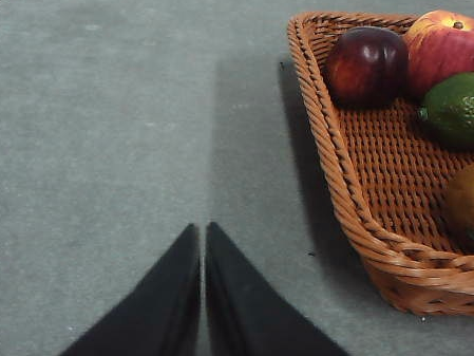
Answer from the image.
To reach the red apple seen at [447, 42], how far do I go left or right, up or down, forward or back in cm? Right by 18.0 cm; up by 0.1 cm; forward by 25.1 cm.
For the dark purple fruit seen at [367, 60], what's the left/right correction for the gripper in cm? Right by 12.1 cm.
How deep is the dark purple fruit seen at [367, 60] relative to the fingertips, in the gripper's pointing direction in cm? 24.6 cm.
